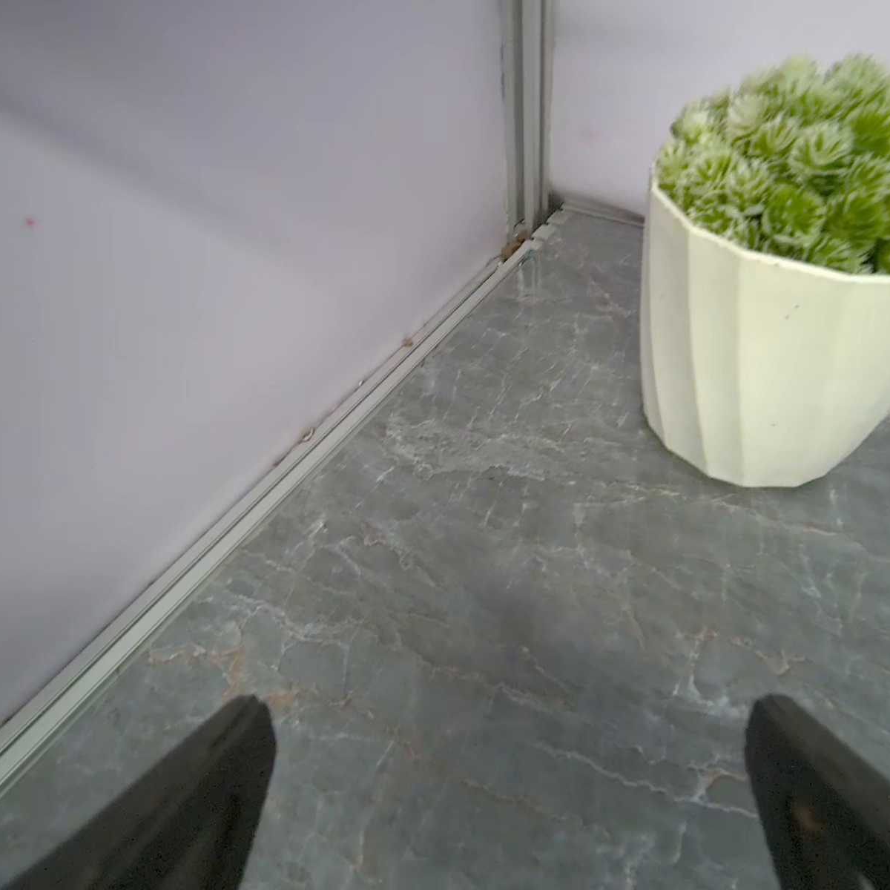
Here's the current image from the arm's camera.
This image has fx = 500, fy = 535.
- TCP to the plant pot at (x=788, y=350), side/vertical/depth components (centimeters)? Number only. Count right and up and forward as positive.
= (10.2, 3.4, 10.9)
